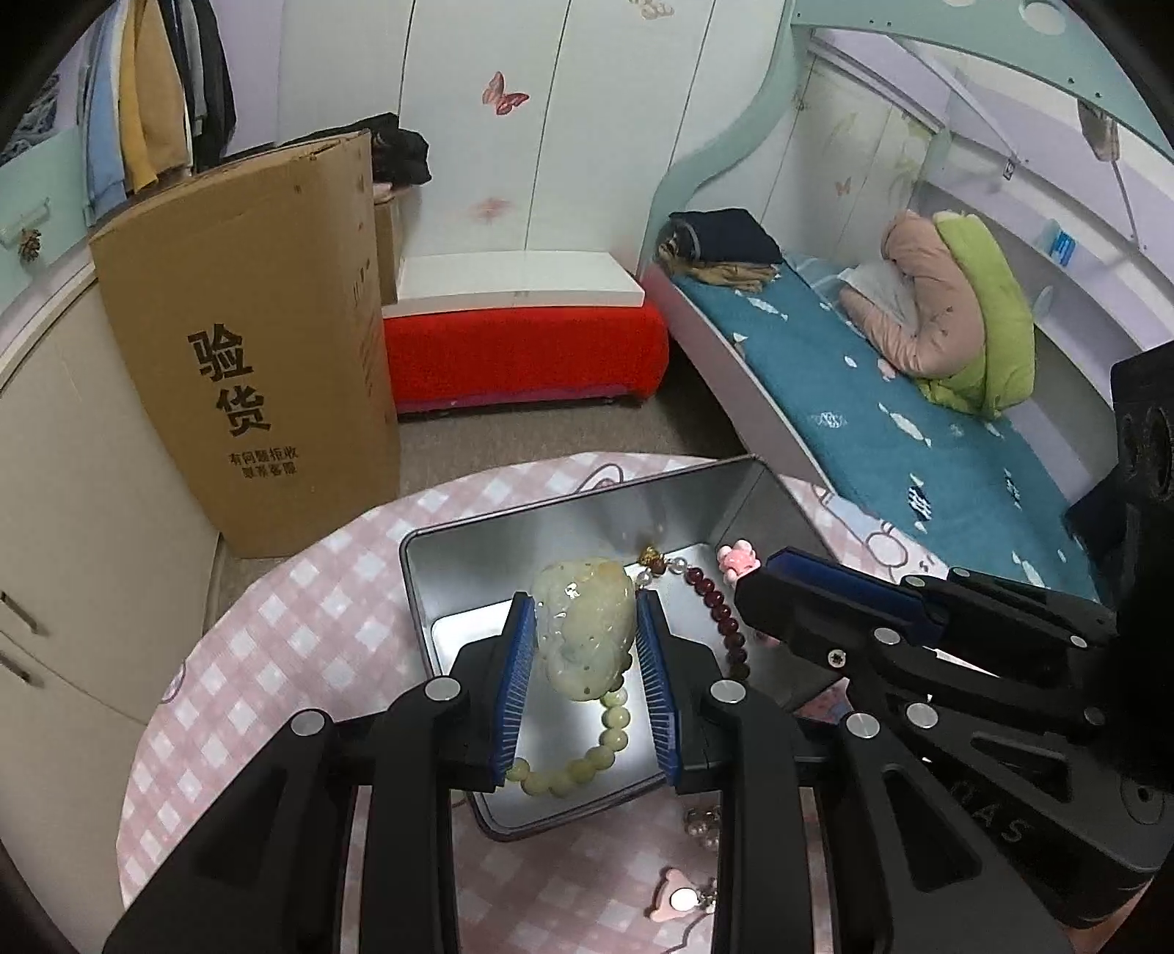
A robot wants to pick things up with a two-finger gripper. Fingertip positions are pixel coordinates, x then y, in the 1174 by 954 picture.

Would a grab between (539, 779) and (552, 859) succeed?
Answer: Yes

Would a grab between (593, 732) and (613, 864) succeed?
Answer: Yes

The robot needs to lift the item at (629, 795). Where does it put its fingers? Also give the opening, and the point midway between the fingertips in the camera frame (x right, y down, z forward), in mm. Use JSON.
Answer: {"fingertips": [[554, 765], [569, 856]], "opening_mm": 31, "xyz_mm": [-9, 97, 113]}

